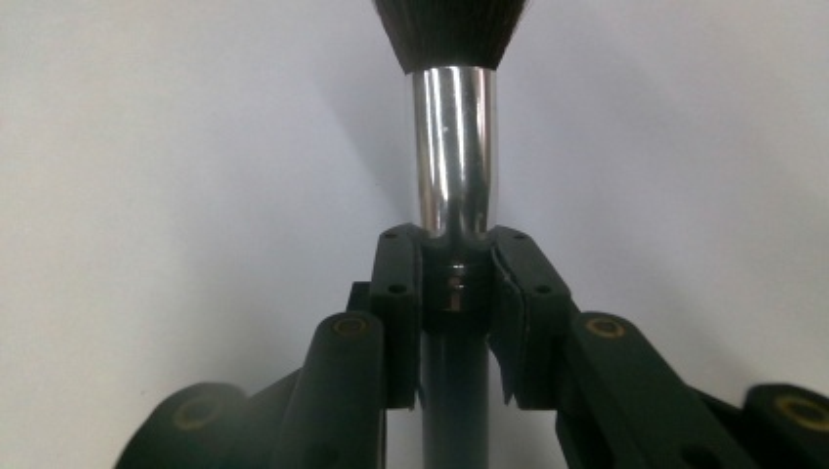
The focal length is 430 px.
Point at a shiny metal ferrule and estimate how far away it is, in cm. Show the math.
Position in the image: (452, 90)
Edge pixels: (452, 67), (452, 243)
Size in the image = 243 − 67 = 176 px
True size ≈ 3.1 cm
Distance from the camera = focal length × true size ÷ size in the image = 430 × 3.1 ÷ 176 = 7.6 cm
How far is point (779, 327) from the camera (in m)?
0.146
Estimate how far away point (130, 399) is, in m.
0.156
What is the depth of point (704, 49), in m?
0.165
